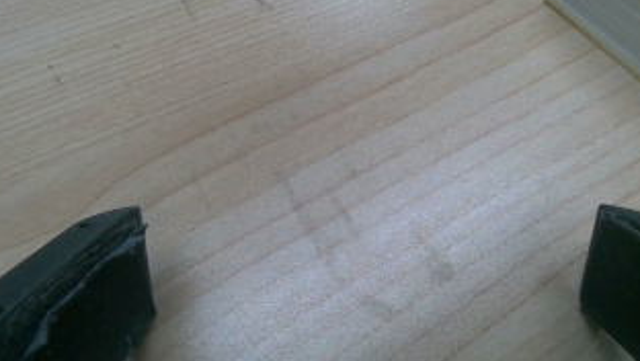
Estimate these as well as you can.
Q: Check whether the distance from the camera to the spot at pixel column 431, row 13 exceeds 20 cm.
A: no
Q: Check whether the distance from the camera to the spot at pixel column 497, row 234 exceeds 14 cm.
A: no
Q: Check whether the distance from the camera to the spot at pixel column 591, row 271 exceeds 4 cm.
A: yes
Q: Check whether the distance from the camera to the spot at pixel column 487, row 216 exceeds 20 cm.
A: no
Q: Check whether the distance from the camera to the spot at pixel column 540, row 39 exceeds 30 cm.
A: no
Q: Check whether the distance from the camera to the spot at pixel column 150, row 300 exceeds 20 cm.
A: no
